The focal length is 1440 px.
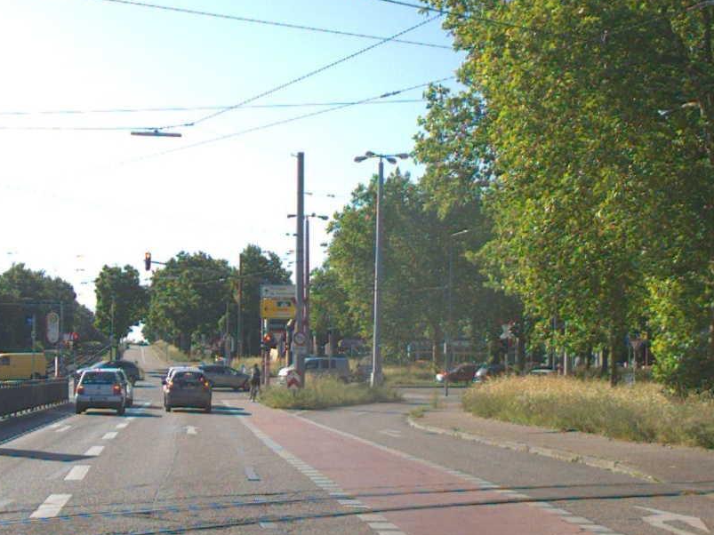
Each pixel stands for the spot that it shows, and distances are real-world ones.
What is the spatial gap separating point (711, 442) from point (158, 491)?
1202cm

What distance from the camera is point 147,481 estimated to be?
729 inches

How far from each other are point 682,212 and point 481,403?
1310 centimetres

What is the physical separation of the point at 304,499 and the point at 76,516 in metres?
3.33

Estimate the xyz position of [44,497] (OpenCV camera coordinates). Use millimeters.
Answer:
(-3558, 2489, 16001)

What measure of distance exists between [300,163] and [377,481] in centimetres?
4386

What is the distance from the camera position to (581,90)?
102 feet

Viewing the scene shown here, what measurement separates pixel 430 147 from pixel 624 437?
40.9 ft

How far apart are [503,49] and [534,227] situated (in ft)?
26.2

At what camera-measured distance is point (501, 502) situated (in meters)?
16.2

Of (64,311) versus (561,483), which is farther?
(64,311)

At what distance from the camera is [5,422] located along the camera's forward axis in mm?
35204

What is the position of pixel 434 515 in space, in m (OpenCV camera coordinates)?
(0.78, 2.39, 14.54)

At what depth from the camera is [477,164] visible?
37219 mm

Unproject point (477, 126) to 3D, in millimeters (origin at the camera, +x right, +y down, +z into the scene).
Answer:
(3077, -3480, 38200)

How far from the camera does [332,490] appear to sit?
56.5ft

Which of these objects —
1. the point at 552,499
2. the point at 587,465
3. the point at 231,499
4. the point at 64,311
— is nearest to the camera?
the point at 231,499

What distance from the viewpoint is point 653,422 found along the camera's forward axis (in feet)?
93.9

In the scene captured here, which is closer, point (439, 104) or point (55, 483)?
point (55, 483)

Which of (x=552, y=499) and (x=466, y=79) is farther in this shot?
(x=466, y=79)

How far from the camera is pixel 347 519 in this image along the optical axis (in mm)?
13905

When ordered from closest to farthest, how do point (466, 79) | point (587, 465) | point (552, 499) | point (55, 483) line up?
point (552, 499) → point (55, 483) → point (587, 465) → point (466, 79)

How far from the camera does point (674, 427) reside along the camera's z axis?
27.3 m
